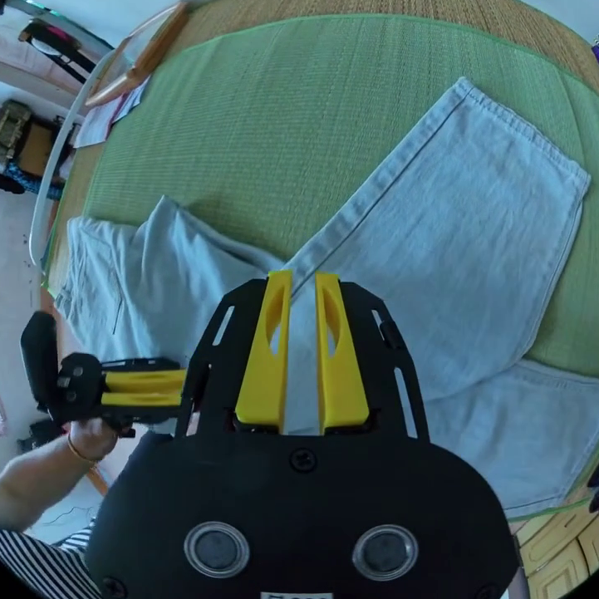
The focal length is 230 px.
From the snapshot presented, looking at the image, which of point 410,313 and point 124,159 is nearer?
point 410,313

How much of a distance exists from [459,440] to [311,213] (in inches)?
14.59

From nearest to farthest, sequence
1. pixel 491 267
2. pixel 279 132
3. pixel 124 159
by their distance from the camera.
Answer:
pixel 491 267 → pixel 279 132 → pixel 124 159

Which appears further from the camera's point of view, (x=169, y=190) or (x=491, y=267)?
(x=169, y=190)

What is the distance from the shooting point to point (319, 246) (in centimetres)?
28.4

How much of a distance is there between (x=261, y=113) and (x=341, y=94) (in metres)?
0.141

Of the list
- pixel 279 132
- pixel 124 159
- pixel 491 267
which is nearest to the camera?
pixel 491 267

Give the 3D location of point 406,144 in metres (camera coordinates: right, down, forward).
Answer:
(0.136, -0.194, 0.237)

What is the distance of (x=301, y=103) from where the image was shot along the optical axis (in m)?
0.294

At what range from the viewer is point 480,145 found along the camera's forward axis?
8.26 inches

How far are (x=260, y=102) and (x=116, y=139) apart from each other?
20.98 inches

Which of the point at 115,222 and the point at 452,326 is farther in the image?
the point at 115,222

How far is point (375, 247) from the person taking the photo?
0.267 m

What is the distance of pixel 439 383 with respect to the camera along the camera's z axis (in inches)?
9.69

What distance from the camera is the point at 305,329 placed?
11.73 inches

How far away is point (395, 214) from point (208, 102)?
443 millimetres

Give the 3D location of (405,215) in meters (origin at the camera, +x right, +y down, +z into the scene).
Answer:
(0.129, -0.100, 0.255)

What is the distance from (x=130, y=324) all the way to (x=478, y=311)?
58.1 centimetres

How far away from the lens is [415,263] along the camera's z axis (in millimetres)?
253

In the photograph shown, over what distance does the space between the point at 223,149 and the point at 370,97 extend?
0.859 feet

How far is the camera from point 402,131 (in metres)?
0.251

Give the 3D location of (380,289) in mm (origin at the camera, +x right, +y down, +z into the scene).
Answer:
(94, -11, 264)

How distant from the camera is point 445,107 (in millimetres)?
209
